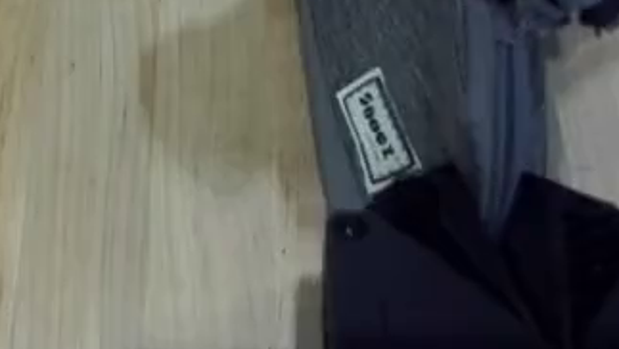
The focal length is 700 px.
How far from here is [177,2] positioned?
0.947 feet

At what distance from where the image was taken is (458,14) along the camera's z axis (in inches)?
7.30

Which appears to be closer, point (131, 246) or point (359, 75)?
point (359, 75)

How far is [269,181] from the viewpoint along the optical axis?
263mm

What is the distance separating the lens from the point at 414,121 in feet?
0.66

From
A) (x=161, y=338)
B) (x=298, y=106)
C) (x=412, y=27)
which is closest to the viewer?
(x=412, y=27)

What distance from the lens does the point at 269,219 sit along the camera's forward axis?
0.26 m

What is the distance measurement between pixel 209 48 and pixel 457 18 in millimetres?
125

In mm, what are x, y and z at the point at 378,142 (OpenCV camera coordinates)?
(21, -10, 212)

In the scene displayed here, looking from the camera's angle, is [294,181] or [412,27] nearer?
[412,27]

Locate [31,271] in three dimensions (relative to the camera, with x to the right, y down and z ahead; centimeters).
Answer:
(-9.9, 3.4, 25.1)

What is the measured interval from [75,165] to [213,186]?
0.175ft

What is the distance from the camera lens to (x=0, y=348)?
243 millimetres

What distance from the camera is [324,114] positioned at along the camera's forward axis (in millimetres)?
228

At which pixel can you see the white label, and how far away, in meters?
[374, 125], 0.212 meters

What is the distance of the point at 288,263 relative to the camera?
253 millimetres

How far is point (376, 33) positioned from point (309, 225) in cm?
8.3

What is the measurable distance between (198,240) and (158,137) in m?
0.04
